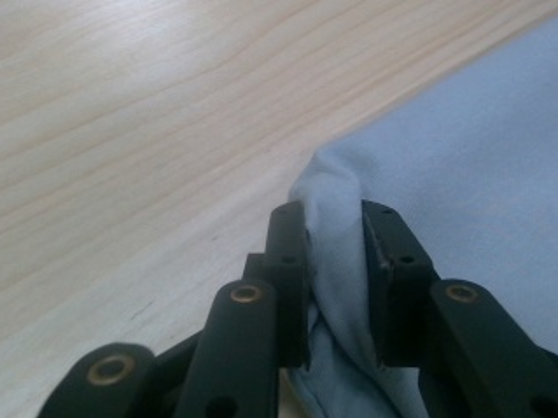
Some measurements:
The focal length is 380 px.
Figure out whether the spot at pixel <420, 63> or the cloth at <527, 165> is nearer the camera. the cloth at <527, 165>
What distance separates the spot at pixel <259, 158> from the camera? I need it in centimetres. 13 centimetres
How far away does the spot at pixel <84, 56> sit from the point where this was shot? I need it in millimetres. 138 millimetres
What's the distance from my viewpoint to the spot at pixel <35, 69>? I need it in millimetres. 133 millimetres
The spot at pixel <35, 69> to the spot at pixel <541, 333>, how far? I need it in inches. 7 inches
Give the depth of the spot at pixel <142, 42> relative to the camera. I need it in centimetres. 14 centimetres
